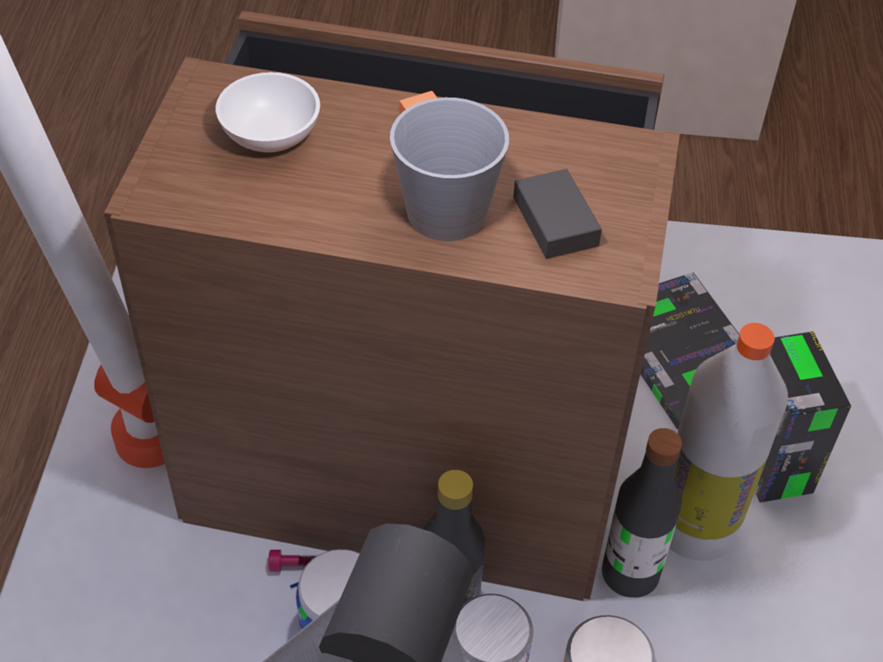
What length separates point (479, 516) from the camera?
1.261 metres

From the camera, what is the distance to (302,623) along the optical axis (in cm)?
124.3

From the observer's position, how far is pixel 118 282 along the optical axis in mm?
1599

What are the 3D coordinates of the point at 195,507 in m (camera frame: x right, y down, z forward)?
(-0.251, 0.180, 1.358)

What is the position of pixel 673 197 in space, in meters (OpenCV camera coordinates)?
(0.454, -0.261, 2.610)

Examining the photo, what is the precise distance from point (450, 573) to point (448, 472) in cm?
41.0

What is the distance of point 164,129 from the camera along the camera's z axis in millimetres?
1108

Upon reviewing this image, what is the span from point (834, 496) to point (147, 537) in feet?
2.384

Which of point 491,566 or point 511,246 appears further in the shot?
point 491,566

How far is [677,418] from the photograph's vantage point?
1472 mm

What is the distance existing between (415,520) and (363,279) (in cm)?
34.1

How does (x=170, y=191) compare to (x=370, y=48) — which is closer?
(x=170, y=191)

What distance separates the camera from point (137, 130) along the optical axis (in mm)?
2699

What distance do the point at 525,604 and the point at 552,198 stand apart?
48.2 cm

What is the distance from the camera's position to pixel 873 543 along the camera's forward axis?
4.564 ft

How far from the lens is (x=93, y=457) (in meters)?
1.438
